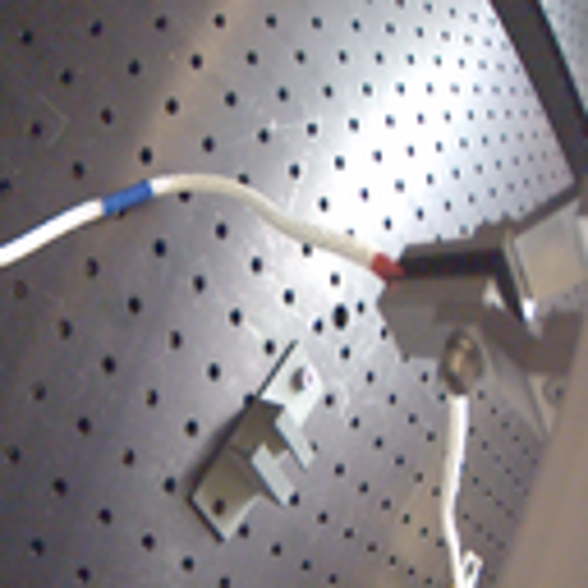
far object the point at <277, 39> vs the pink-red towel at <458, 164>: not found
small grey bracket in frame: yes
depth of the black perforated board at <209, 98>: 24.1 centimeters
